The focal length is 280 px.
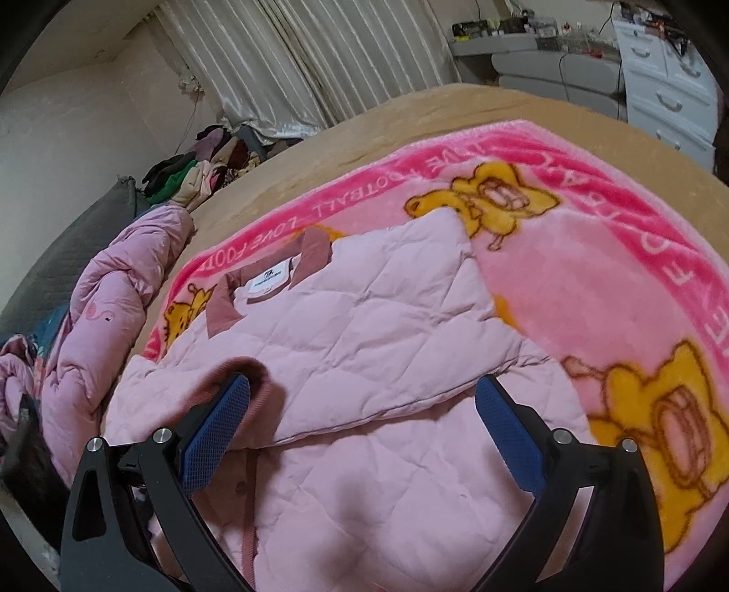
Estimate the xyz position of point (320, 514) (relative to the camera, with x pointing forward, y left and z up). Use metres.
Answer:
(0.159, 0.030, -0.158)

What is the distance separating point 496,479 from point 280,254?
0.434 meters

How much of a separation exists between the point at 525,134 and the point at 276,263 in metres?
0.549

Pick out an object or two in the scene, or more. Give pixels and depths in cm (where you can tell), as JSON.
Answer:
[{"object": "jacket", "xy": [364, 328], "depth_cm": 24.0}, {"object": "blanket", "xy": [614, 283]}, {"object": "tan bed", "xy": [364, 136], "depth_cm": 86.9}, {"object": "pink puffer coat", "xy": [114, 310]}]

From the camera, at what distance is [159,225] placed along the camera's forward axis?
2.861ft

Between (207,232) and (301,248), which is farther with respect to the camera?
(207,232)

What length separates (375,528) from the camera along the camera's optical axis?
0.459 ft

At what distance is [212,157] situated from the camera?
171.7 cm

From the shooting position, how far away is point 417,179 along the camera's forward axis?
0.472m

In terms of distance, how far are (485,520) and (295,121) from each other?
8.838 ft

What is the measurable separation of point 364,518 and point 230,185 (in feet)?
5.780

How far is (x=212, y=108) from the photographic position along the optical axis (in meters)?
1.892

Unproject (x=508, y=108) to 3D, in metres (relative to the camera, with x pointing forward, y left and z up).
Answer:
(0.589, -0.423, 0.555)

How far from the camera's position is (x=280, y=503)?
6.89 inches

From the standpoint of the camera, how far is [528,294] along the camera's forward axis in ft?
0.772

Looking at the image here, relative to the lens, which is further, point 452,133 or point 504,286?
point 452,133

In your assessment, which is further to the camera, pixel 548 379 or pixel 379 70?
pixel 379 70

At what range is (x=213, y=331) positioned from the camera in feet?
1.253
